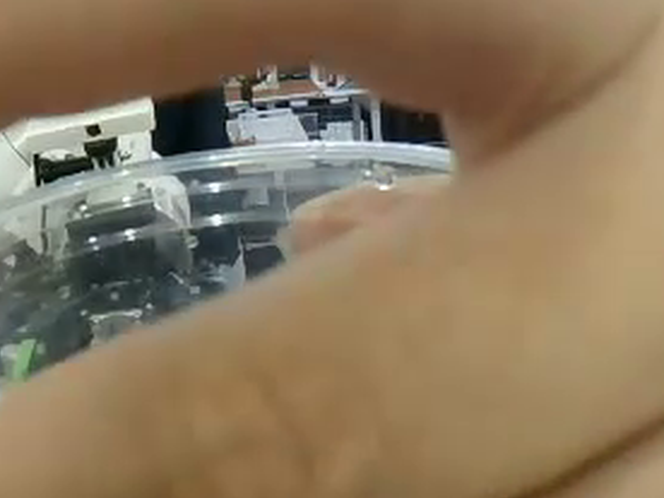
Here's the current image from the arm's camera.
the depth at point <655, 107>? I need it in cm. Roughly 7.2 cm
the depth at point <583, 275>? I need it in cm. Roughly 6.7 cm
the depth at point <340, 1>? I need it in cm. Roughly 6.9 cm
